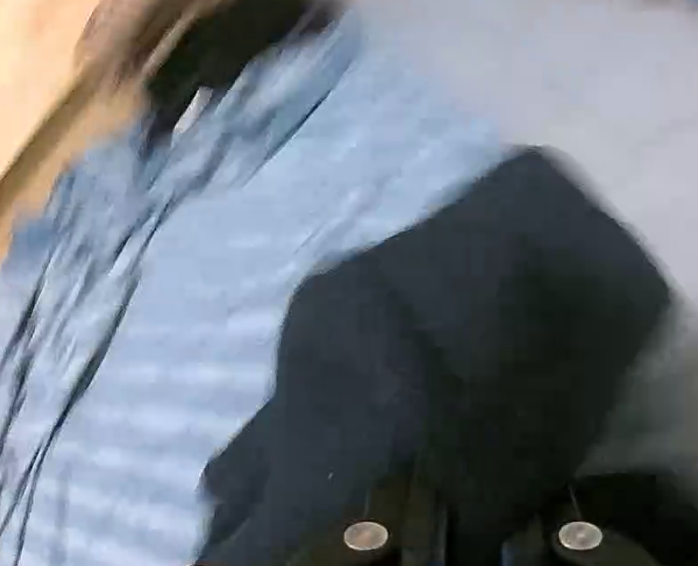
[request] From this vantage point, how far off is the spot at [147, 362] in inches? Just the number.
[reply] 17.6
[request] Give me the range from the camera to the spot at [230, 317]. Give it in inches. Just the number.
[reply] 16.5
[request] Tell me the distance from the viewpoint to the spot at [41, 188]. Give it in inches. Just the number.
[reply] 27.7
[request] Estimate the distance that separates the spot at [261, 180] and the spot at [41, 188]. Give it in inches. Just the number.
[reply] 17.4
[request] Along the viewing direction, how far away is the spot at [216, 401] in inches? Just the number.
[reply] 15.2
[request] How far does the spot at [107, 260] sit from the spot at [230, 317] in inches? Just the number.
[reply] 7.8
